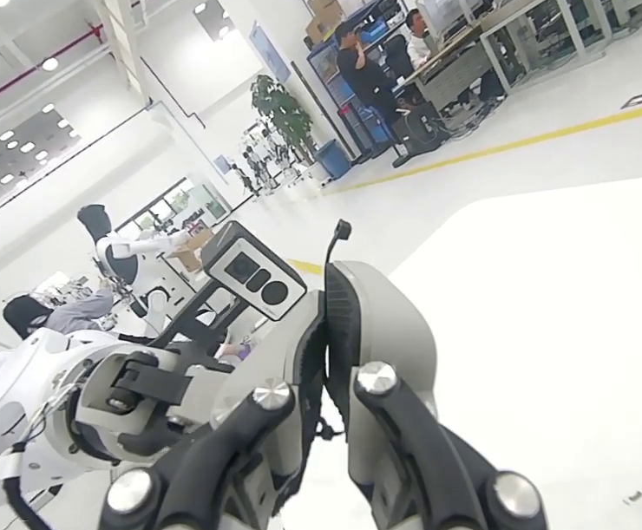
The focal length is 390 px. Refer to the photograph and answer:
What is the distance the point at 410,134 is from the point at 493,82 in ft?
2.918

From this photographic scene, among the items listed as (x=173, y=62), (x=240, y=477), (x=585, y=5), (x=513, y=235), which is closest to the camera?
(x=240, y=477)

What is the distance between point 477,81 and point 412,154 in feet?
2.915

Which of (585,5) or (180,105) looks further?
(180,105)

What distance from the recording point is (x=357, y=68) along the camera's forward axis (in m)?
3.976

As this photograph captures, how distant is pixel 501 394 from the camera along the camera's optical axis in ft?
1.162

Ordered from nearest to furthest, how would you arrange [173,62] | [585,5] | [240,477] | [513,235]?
[240,477] < [513,235] < [585,5] < [173,62]

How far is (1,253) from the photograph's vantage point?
5.849m

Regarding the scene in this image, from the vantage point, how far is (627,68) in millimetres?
2488

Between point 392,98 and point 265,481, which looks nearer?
point 265,481

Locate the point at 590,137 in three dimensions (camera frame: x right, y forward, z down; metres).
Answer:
(1.461, 2.115, -0.685)

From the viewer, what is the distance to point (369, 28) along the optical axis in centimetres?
408.8

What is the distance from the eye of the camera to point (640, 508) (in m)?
0.227

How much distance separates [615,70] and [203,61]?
5.785 meters

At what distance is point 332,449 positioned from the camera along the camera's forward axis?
0.429 metres

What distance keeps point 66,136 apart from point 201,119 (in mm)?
2129

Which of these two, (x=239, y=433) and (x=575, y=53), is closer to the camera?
(x=239, y=433)

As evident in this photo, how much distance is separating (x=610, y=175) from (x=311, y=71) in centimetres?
350.6

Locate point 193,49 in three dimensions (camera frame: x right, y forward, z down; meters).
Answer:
(-2.034, 6.388, -3.434)

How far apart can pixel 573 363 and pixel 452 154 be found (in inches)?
131.21

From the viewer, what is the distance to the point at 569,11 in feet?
10.347

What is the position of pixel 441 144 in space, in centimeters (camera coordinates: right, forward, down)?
(116.6, 379.1, -115.6)

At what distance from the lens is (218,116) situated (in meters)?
6.530
